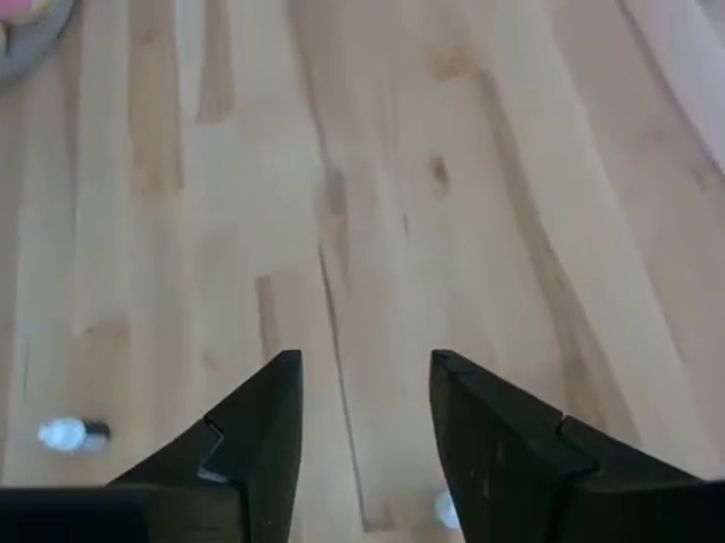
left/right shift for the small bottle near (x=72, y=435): 0.152m left
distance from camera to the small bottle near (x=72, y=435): 0.292m
